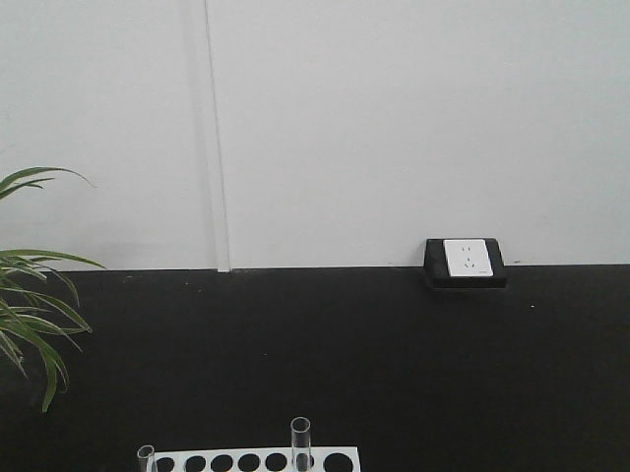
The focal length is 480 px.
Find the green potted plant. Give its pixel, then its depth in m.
(41, 318), 0.656 m
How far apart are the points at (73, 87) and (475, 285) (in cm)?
85.9
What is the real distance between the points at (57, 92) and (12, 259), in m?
0.418
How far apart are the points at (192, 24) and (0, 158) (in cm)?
46.4
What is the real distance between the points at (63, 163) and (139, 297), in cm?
30.2
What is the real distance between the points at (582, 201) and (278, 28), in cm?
69.7
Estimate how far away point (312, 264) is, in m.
1.056
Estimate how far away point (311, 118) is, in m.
0.921
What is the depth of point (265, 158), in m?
0.953
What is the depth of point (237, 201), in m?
0.989
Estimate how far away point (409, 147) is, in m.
0.945
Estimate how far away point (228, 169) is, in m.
0.956
